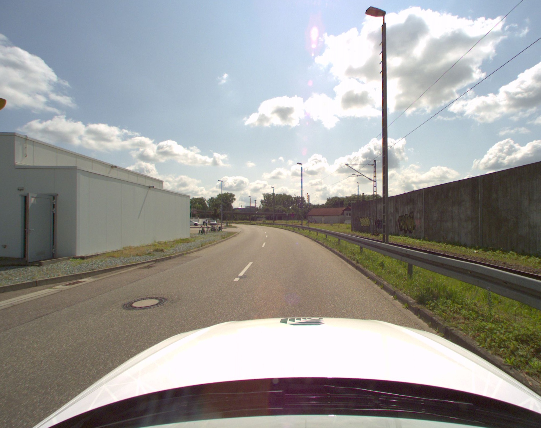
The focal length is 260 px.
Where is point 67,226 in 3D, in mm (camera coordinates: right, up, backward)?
(-7231, -471, -10309)

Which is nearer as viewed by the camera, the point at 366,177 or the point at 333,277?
the point at 333,277

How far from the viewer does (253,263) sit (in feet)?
31.3

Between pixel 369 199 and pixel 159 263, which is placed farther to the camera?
pixel 369 199

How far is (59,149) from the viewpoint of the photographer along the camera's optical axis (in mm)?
12273

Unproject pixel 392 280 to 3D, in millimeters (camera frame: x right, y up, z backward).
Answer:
(2675, -1427, -5432)

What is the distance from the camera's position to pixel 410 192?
2190 centimetres

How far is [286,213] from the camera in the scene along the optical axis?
45.9 metres

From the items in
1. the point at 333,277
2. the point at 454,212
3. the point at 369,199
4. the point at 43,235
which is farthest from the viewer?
the point at 369,199

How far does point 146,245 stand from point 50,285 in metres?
6.81

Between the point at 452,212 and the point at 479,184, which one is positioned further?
the point at 452,212

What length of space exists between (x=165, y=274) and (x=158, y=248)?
5.46 m

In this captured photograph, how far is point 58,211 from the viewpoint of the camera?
10.4m

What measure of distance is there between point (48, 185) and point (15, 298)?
18.7 feet

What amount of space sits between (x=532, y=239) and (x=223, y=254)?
45.4 feet

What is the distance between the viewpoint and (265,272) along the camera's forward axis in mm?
7788

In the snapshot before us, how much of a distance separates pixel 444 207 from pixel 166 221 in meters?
18.4

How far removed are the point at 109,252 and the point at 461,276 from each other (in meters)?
12.0

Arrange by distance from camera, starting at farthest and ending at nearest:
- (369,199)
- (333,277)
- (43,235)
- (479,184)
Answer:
(369,199), (479,184), (43,235), (333,277)

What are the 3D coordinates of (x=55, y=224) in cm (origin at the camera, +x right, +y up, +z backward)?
(-767, -40, -1038)

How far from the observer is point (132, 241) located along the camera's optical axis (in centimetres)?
1373

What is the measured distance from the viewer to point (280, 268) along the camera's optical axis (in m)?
8.30

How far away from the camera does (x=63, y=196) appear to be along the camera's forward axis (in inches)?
408
